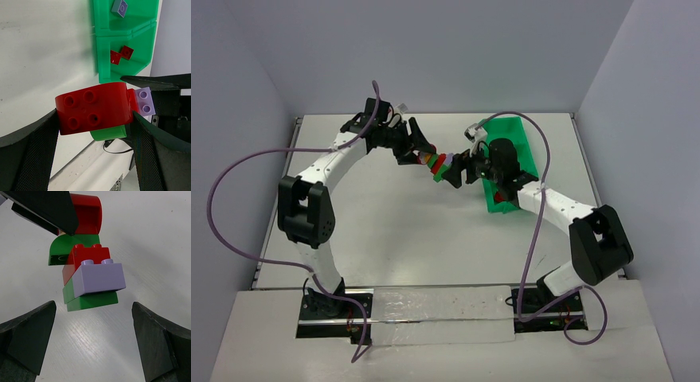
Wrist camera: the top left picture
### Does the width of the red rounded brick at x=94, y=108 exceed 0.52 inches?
yes

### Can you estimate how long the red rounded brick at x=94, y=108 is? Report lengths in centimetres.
About 5.6 centimetres, I think.

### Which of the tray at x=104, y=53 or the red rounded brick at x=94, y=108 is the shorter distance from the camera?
The red rounded brick is closest.

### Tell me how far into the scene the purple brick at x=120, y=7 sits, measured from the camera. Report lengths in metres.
0.373 metres, roughly.

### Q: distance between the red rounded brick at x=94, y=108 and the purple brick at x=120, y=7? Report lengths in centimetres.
Approximately 33.3 centimetres.

